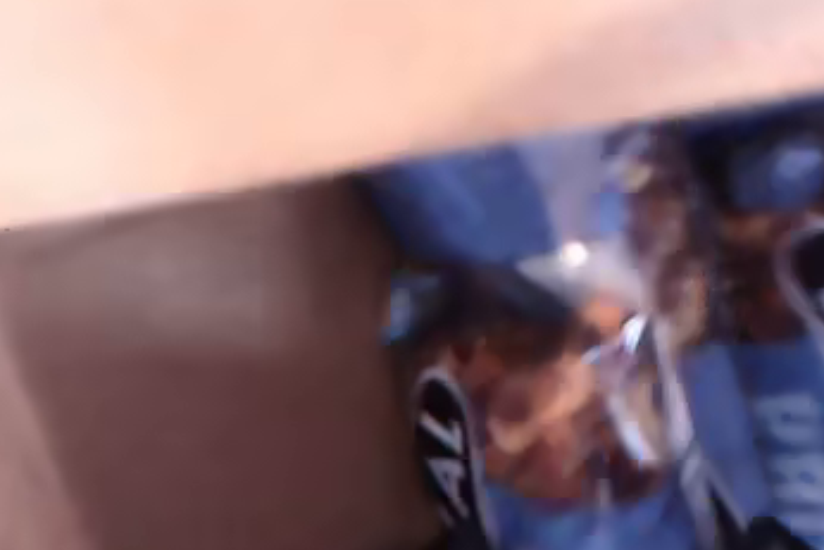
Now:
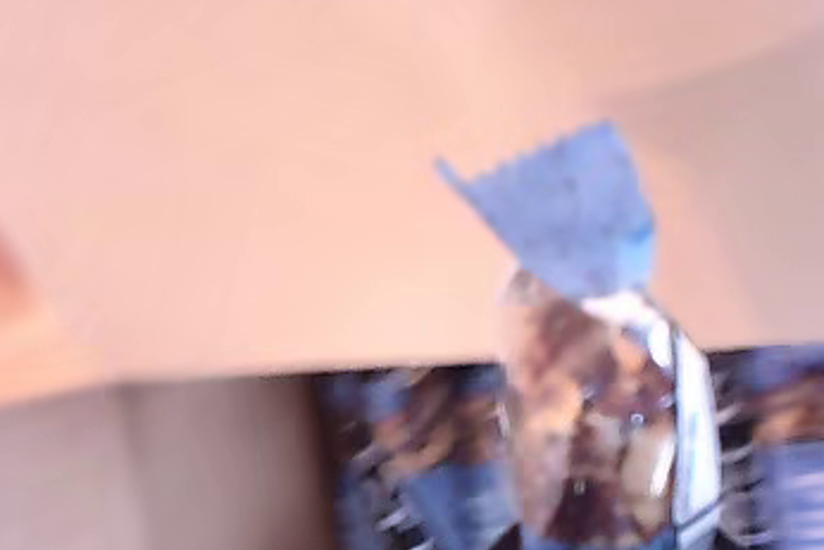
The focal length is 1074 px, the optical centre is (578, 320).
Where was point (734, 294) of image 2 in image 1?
out of view
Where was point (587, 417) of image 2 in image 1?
moved
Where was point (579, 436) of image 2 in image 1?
moved
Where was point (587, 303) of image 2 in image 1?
moved
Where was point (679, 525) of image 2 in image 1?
moved
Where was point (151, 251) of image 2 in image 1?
out of view
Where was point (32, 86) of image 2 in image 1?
out of view
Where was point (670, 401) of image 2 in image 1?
moved
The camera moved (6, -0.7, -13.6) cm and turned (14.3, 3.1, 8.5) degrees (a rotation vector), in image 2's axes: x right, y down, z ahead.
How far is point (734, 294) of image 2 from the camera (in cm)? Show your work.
In image 1: out of view, so can't triangulate
Depth by eye ≈ 16.2 cm
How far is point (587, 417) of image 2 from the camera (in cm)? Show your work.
In image 1: it moved, so can't triangulate
Depth by eye ≈ 11.1 cm
